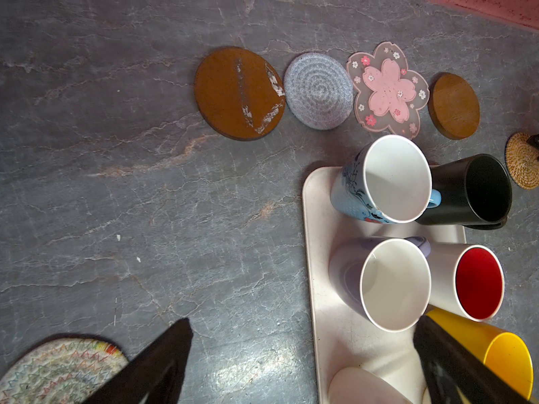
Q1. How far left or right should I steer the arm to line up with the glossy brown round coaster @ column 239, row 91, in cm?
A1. left by 7.8 cm

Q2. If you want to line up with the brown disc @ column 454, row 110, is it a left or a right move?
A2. right

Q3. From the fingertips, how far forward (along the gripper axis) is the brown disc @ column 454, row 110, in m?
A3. 0.355 m

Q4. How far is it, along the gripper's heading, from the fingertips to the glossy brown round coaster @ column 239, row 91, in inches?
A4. 9.6 in

